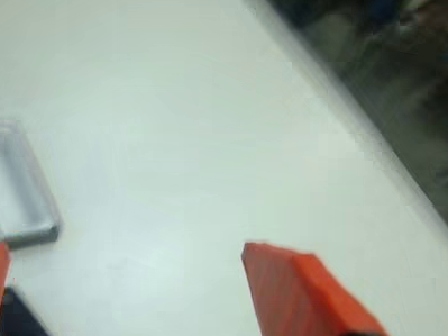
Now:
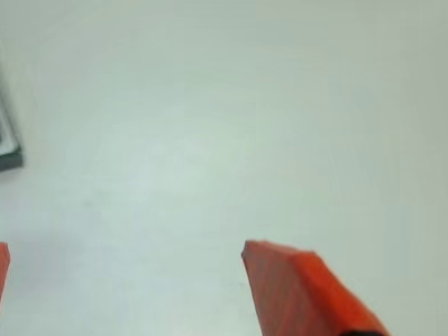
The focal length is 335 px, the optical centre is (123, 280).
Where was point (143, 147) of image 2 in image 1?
[146, 227]
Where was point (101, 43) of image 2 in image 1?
[107, 157]
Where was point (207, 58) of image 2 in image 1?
[184, 167]
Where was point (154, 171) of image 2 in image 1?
[158, 244]
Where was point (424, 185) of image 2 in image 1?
[368, 249]
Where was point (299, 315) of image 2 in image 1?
on the gripper
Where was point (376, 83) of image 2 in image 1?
[309, 179]
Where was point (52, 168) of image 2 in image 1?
[76, 244]
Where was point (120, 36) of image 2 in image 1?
[120, 153]
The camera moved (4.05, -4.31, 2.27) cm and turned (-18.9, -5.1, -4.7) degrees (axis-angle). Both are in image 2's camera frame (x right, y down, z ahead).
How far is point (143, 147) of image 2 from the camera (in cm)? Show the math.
Match in image 1: (146, 227)
Lens distortion: small
Without the rotation = (146, 227) rotated by (18.9, 5.1, 4.7) degrees = (191, 105)
Disparity in x = 191 - 143 = 48 px
Pixels from centre = 191 - 123 = 68 px
Depth = (focal length * move right - pixels from centre * move ahead) / disparity = (335 * 4.05 - 68 * 2.27) / 48 = (1356.75 - 154.36) / 48 = 1202.39 / 48 = 25.0 cm
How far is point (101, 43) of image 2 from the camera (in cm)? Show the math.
Match in image 1: (107, 157)
Lens distortion: small
Without the rotation = (107, 157) rotated by (18.9, 5.1, 4.7) degrees = (154, 8)
Disparity in x = 154 - 101 = 53 px
Pixels from centre = 154 - 123 = 31 px
Depth = (focal length * move right - pixels from centre * move ahead) / disparity = (335 * 4.05 - 31 * 2.27) / 53 = (1356.75 - 70.37) / 53 = 1286.38 / 53 = 24.3 cm
